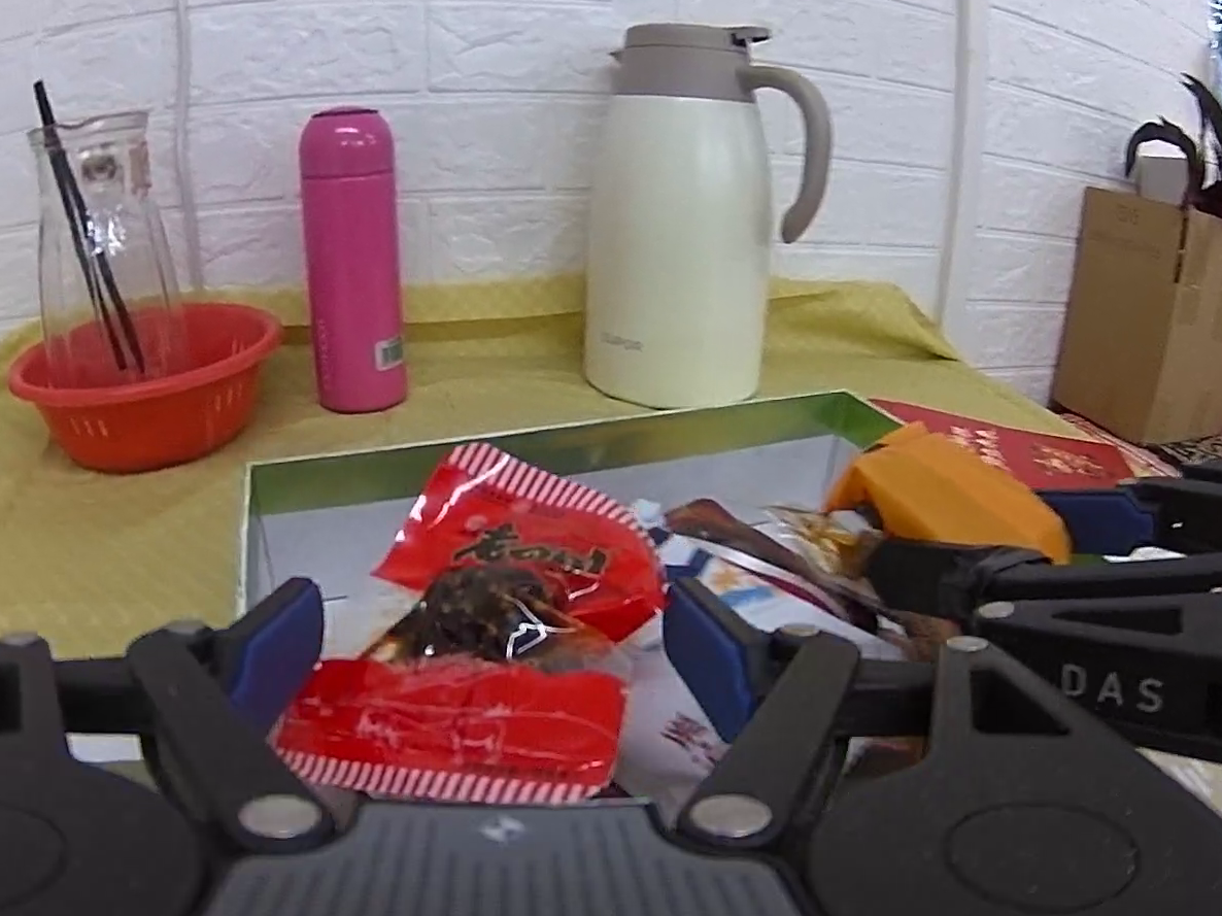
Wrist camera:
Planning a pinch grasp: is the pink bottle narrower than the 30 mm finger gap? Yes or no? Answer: no
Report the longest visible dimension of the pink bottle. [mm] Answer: 200 mm
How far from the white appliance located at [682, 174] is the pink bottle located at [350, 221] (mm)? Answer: 213 mm
